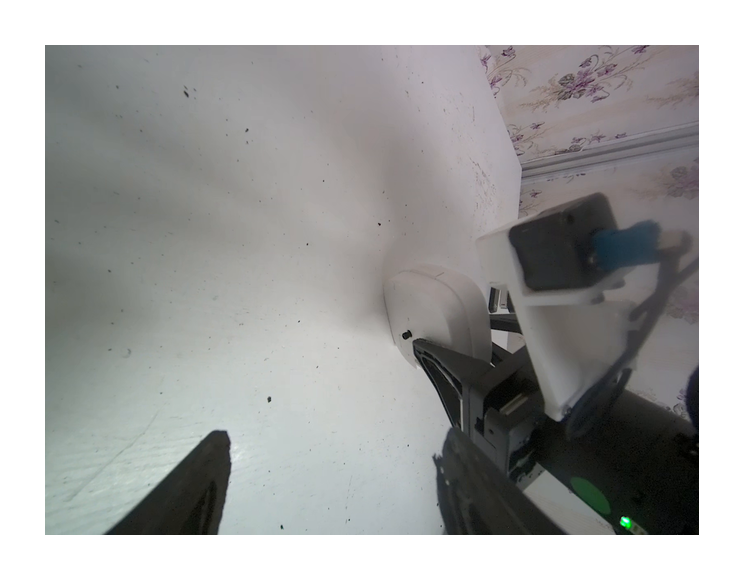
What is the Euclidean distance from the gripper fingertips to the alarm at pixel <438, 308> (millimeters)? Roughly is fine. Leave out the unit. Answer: 129
